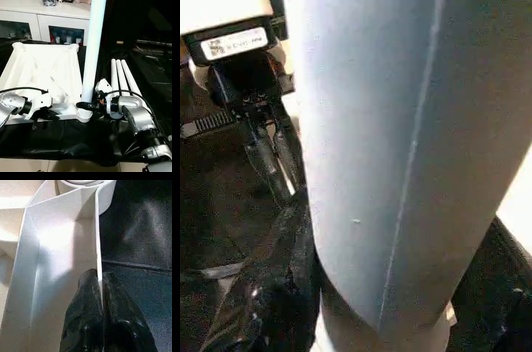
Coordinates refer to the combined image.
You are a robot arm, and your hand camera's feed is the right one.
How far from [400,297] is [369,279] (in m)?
0.01

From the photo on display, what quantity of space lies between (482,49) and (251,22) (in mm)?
180

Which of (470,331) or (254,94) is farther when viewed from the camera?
(254,94)

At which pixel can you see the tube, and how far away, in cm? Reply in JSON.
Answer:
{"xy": [403, 146], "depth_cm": 4.4}

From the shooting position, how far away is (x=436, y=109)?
1.56 inches

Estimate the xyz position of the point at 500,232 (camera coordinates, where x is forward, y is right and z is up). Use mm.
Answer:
(75, 38, -15)

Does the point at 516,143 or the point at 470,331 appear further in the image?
the point at 470,331

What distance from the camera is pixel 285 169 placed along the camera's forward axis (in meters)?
0.21

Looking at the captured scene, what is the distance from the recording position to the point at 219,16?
0.17 m

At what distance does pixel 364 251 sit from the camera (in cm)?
5.9

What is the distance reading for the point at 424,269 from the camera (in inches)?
2.46

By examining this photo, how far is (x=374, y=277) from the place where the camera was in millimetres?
63

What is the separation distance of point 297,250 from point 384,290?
0.02m

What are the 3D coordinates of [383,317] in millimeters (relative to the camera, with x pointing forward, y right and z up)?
(73, 7, -36)

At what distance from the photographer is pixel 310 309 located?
7.1 cm

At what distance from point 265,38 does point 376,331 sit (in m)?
0.18

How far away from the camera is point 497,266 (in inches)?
2.69
